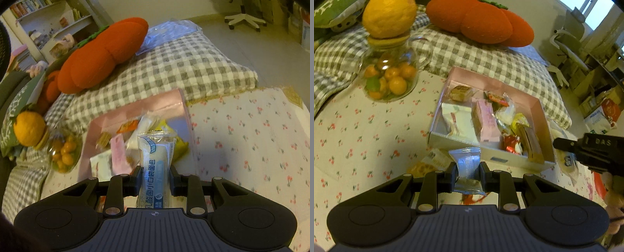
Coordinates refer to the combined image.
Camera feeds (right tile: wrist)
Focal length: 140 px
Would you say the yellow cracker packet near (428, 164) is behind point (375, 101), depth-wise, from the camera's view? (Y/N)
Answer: N.
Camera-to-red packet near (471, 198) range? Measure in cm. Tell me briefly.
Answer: The red packet near (471, 198) sits about 20.7 cm away.
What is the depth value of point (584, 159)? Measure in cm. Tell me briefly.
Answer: Roughly 17.7 cm.
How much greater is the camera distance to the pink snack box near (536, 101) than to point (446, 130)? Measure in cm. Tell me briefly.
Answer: 11.4 cm more distance.
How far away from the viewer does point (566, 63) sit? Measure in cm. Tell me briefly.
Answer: Depth: 160.5 cm.
